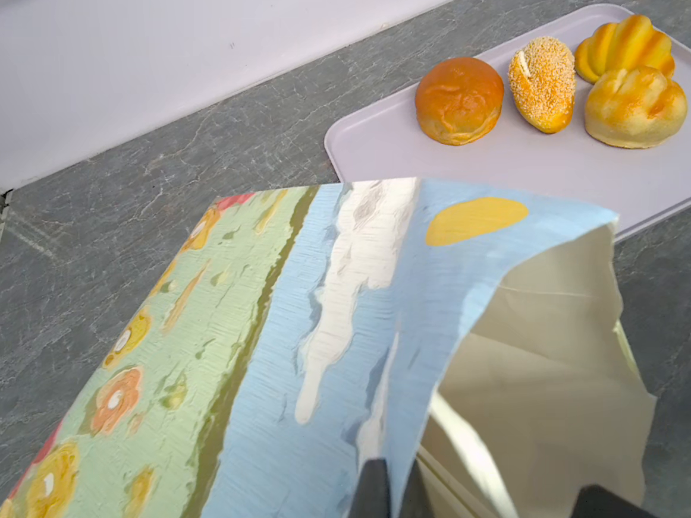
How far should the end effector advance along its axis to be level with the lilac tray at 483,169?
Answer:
0.332 metres more.
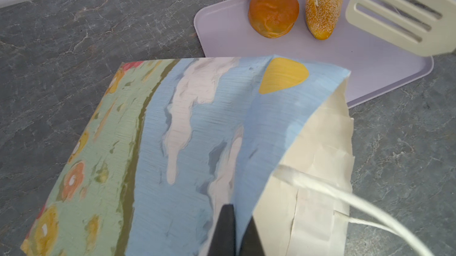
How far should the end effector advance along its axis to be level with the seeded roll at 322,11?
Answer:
0.323 metres more.
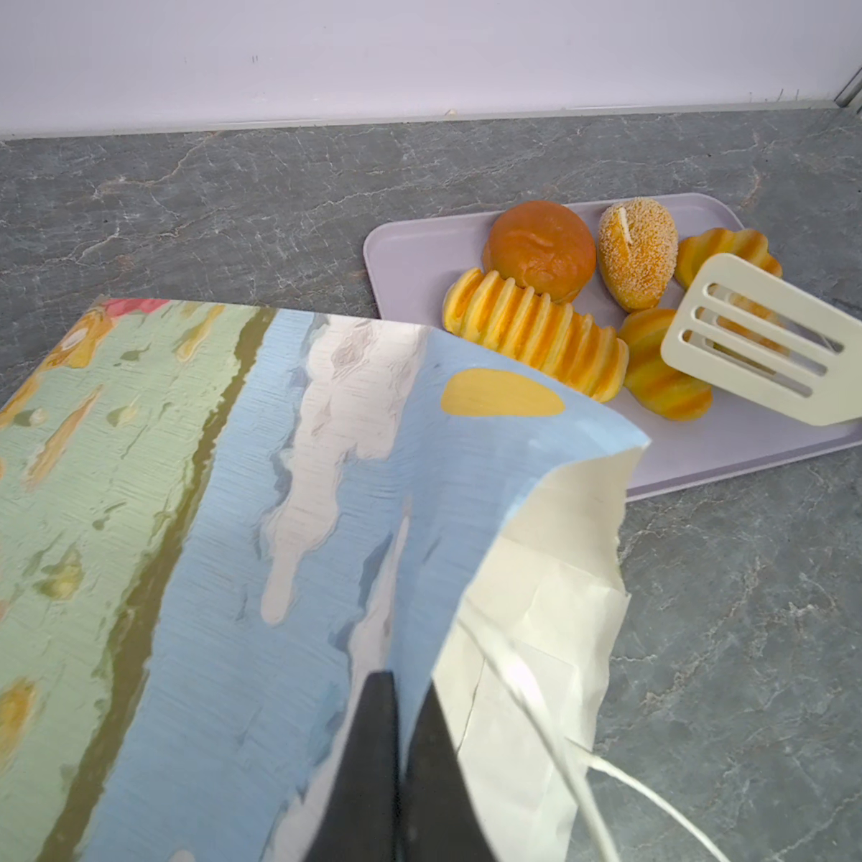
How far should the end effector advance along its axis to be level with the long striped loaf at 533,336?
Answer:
0.290 metres more.
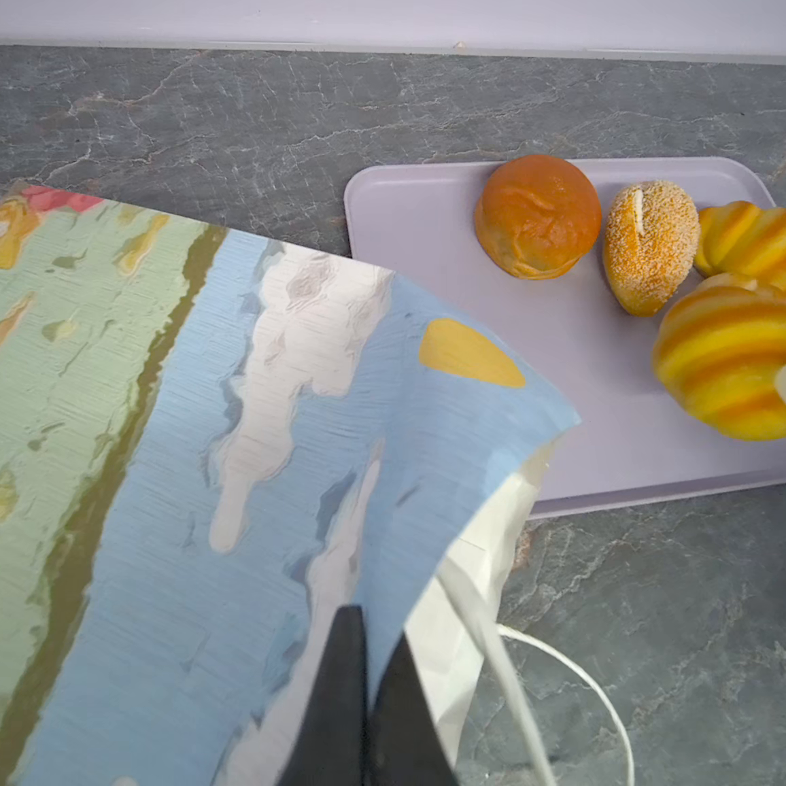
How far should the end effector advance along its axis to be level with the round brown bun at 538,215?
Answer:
0.279 metres more.
